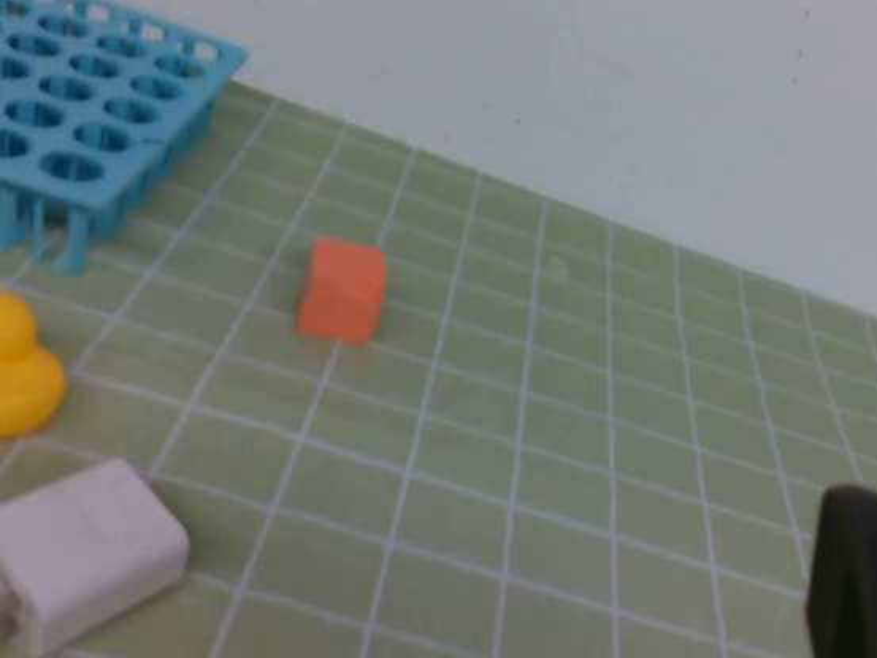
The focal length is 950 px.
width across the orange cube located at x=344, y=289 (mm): 38
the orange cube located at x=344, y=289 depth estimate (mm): 468
